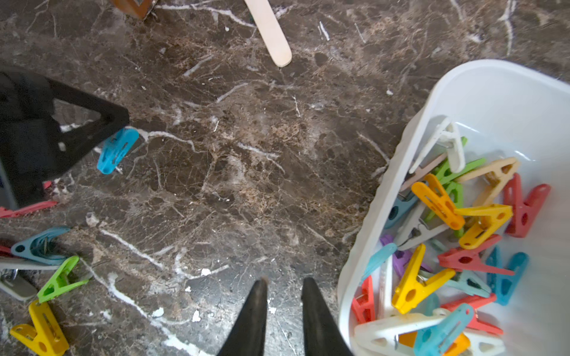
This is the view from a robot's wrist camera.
Gust hitting the blue clothespin on its centre-facing side: would it move right or left in the photo?
[A] left [B] right
Answer:
[A] left
If this picture were projected onto a translucent screen, which side would the white round-cornered storage box near column 493, row 92 be on for someone watching from behind it: left or right?
[A] right [B] left
Answer:
[B] left
If this photo were cropped to just its left half, would most of the white round-cornered storage box near column 493, row 92 survive the crop?
[A] yes [B] no
Answer:
[B] no
